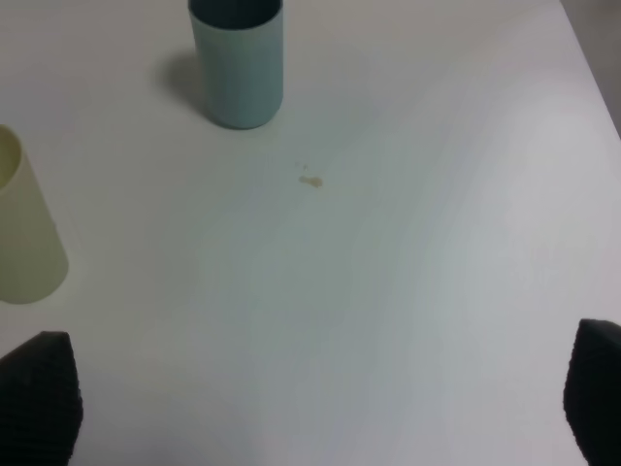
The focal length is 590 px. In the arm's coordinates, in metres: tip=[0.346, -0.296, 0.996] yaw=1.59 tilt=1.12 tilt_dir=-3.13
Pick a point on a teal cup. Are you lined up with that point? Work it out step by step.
Teal cup: at (236, 59)
Going straight down, the gripper lands: below the image
Offset right in the image ~ -0.046 m
Offset up in the image ~ 0.322 m
Image right, in the arm's axes = (cos(yaw), sin(yaw)) = (cos(1.59), sin(1.59)) = (-0.019, 1.000)
Image up, in the arm's axes = (-sin(yaw), cos(yaw)) = (-1.000, -0.019)
Move = offset right * image right + offset up * image up = -0.046 * (-0.019, 1.000) + 0.322 * (-1.000, -0.019) = (-0.321, -0.052) m
Target = tip + move = (0.346, -0.296) + (-0.321, -0.052) = (0.025, -0.348) m
Length of the move = sqrt((-0.321)**2 + (-0.052)**2) = 0.325 m
Lined up (within 0.02 m)? 0.325 >= 0.02, so no
